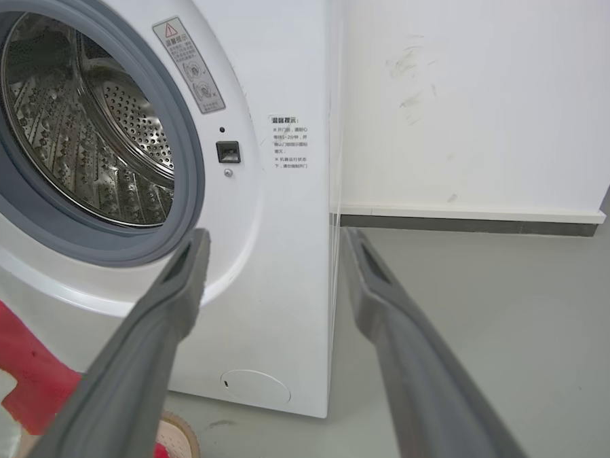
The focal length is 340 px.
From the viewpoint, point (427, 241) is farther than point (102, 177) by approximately 30.5 centimetres.
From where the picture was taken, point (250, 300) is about 40.9 centimetres away.
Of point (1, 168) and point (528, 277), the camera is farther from point (528, 277).
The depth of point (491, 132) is 82.3 centimetres.
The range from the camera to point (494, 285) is 81.5 centimetres.
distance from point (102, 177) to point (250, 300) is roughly 47.7 centimetres
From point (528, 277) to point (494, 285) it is 8.8 centimetres.
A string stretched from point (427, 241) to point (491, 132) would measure 31.6 centimetres.
